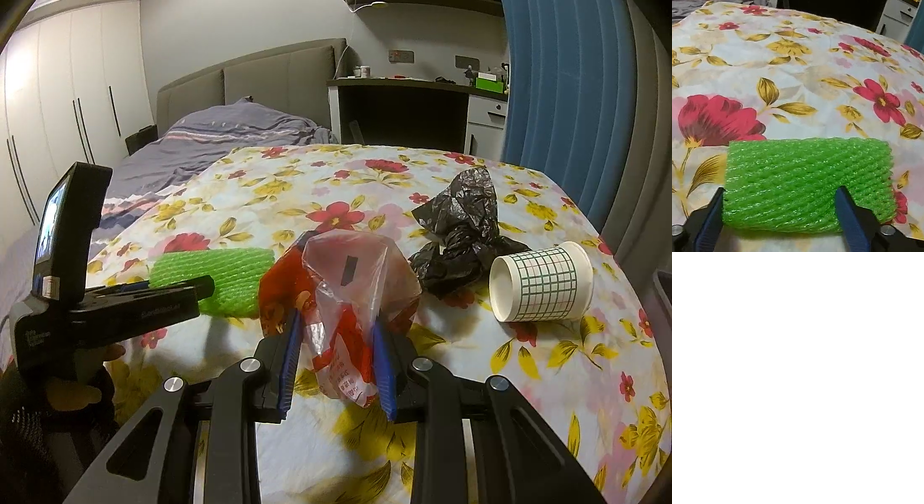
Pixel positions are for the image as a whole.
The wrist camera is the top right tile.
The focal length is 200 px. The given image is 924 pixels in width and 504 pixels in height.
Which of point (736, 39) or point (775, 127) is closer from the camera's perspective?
point (775, 127)

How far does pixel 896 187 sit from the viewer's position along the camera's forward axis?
15.0cm

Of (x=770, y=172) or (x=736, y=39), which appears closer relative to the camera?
(x=770, y=172)

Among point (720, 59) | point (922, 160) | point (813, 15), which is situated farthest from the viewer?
point (813, 15)

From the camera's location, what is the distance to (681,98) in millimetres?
171

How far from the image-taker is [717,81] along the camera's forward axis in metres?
0.198

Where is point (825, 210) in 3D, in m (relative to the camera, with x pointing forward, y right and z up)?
(0.105, 0.016, -0.047)

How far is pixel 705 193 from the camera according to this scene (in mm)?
115

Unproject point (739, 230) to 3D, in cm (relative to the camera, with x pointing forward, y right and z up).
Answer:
(10.5, -3.4, -6.2)

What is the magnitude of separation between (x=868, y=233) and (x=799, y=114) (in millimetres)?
129

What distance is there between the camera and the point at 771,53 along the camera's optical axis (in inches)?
10.24

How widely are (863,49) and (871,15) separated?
1090mm

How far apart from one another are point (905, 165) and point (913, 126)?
7.2cm

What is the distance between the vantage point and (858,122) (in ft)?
0.643

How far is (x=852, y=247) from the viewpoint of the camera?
0.263 ft

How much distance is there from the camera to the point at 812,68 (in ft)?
0.830

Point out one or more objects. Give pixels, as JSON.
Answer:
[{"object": "green foam net", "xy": [808, 185]}]

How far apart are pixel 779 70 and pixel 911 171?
0.181 meters
